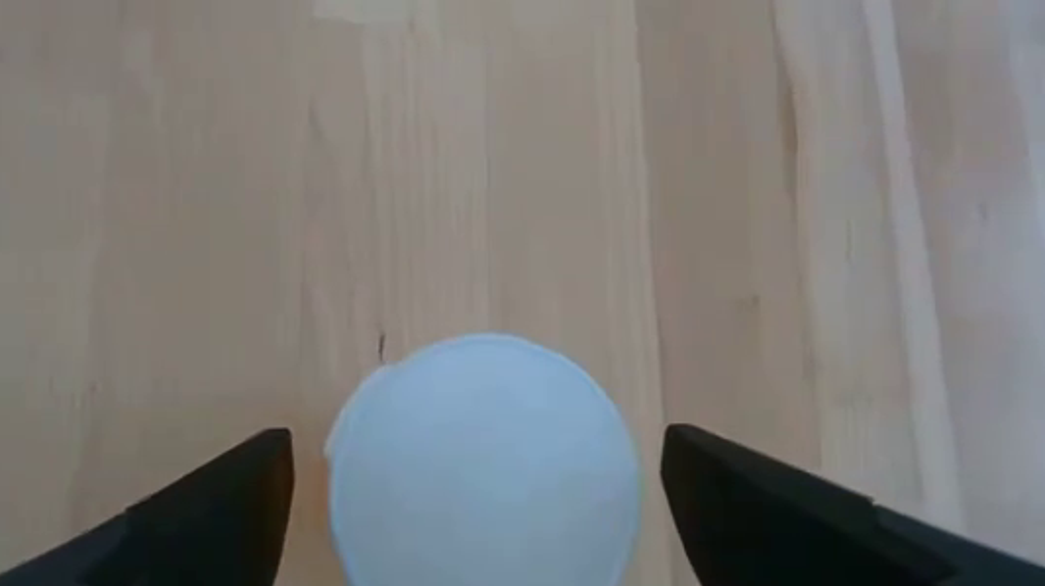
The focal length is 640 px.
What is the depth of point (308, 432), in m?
0.151
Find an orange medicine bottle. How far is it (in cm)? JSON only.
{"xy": [483, 498], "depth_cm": 8.8}
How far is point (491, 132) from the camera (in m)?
0.174
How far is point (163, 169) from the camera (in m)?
0.155
